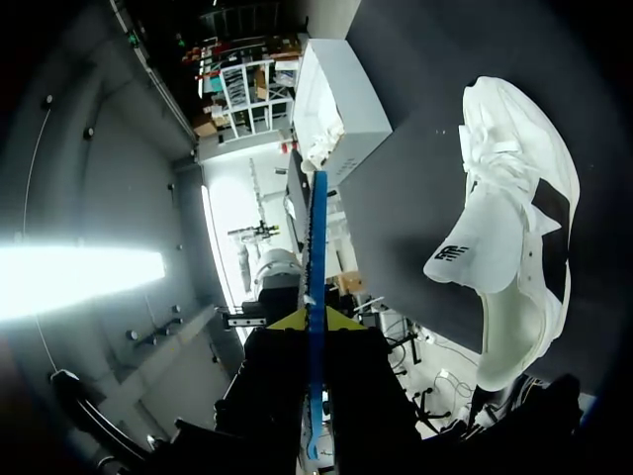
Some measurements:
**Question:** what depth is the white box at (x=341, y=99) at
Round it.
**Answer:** 1 foot

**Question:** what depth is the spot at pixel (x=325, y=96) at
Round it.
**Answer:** 2 feet

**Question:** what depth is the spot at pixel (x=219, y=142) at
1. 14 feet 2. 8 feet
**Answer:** 1.

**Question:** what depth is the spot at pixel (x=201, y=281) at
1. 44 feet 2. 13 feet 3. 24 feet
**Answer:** 2.

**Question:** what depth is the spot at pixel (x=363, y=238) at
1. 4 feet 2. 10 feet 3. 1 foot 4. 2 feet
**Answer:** 4.

